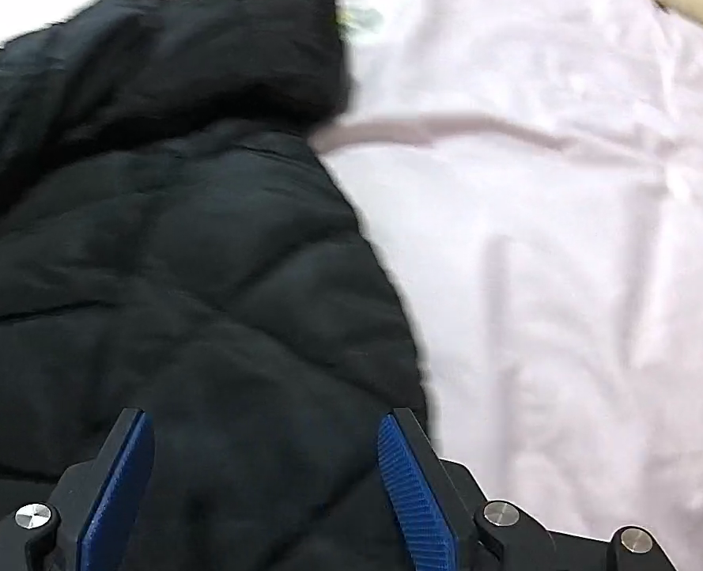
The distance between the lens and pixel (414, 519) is 8.9 cm.
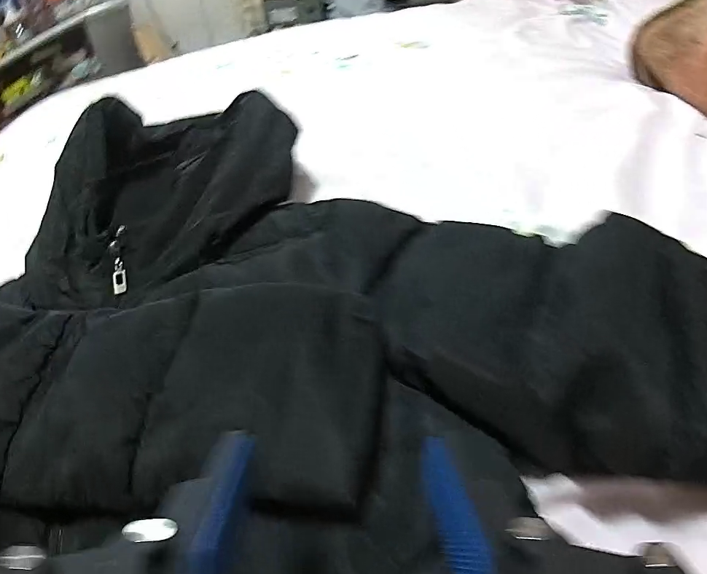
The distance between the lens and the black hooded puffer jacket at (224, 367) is 20.4 cm.
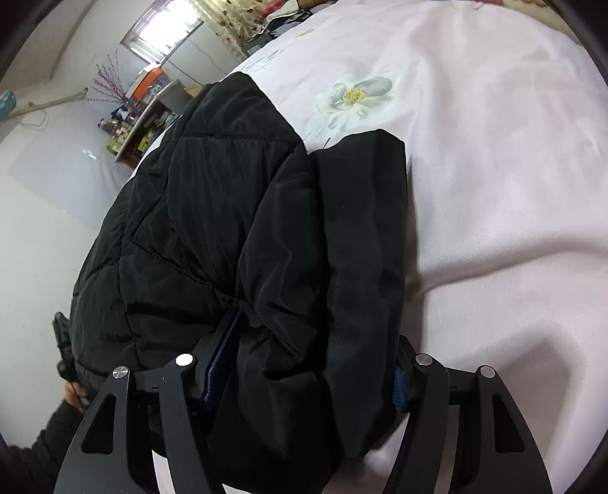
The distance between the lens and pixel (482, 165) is 9.1 cm.
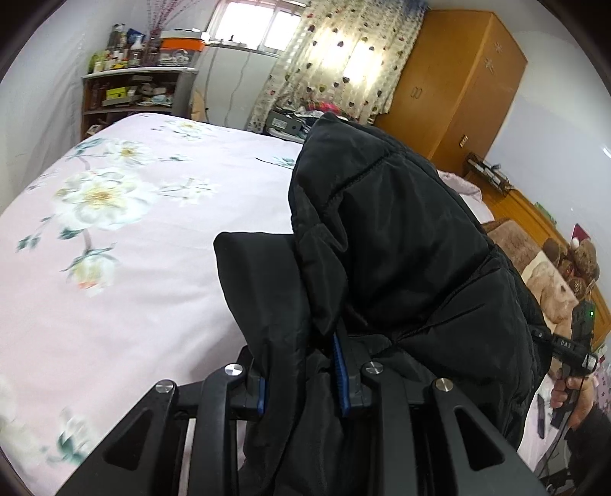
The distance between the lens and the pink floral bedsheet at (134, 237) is 27.9 cm.
